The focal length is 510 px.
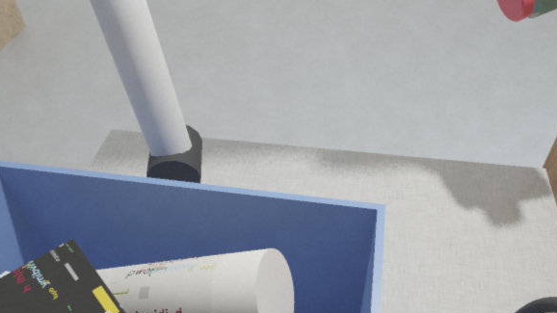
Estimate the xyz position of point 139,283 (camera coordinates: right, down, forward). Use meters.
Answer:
(-0.120, 0.110, 0.450)

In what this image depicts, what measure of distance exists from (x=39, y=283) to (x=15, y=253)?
0.239 m

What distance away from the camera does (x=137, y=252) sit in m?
0.604

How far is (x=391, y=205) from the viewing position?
77.5cm

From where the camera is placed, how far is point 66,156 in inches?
83.86

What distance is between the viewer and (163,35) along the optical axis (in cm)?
282.3

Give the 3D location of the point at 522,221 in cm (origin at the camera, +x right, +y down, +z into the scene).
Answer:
(36.6, 9.8, 74.3)

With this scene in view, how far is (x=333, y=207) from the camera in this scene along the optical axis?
490 millimetres

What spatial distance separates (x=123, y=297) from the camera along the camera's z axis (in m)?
0.449

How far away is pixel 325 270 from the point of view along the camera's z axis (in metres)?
0.562

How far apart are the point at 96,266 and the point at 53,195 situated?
12.7cm

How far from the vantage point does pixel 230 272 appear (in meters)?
0.417

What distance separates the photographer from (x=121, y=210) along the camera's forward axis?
1.816 feet

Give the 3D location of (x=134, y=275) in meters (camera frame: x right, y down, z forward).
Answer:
(-0.127, 0.106, 0.461)
